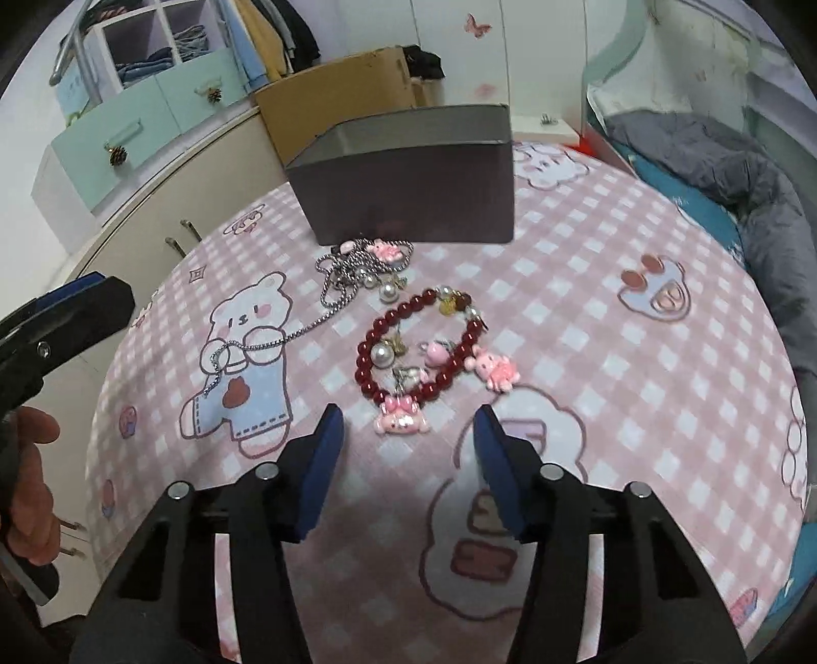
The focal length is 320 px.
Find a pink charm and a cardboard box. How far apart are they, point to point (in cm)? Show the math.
Pink charm: at (498, 370), depth ≈ 13.2 cm
Cardboard box: at (307, 102), depth ≈ 72.8 cm
Gap in the image plane ≈ 78.6 cm
Depth gap = 72.8 - 13.2 = 59.6 cm
Total distance = sqrt(gap in the image plane^2 + depth gap^2) = sqrt(78.6^2 + 59.6^2) = 98.6 cm
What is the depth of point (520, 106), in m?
1.175
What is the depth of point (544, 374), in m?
0.131
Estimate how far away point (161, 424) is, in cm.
15.5
